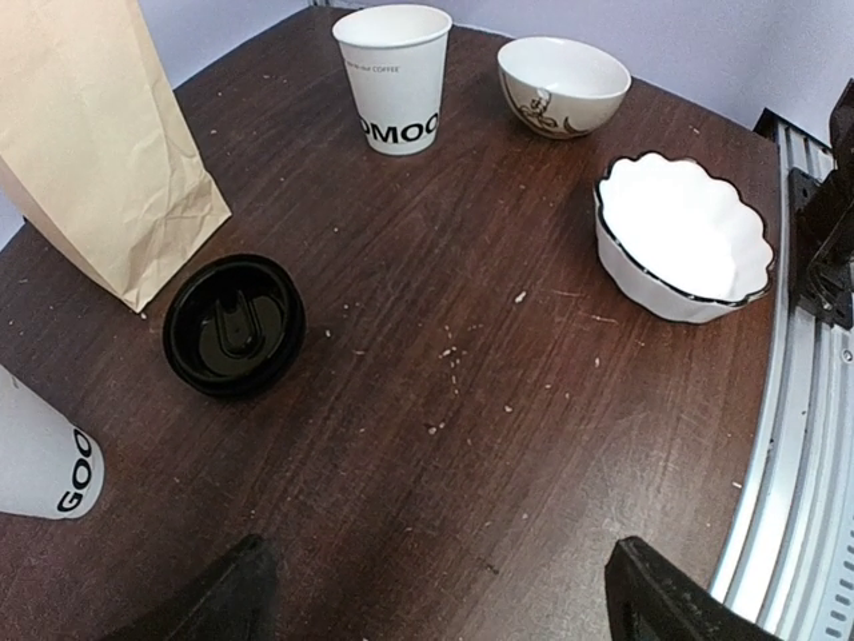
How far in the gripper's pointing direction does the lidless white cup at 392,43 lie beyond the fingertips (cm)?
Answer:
~25.1 centimeters
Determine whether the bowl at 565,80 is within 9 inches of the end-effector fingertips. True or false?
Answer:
false
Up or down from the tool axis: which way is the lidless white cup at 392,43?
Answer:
up
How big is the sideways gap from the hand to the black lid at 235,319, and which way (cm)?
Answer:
left by 13.0 centimeters
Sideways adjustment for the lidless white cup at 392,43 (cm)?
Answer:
left by 3.4 centimeters
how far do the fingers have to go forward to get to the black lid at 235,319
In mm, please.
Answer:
~178 millimeters
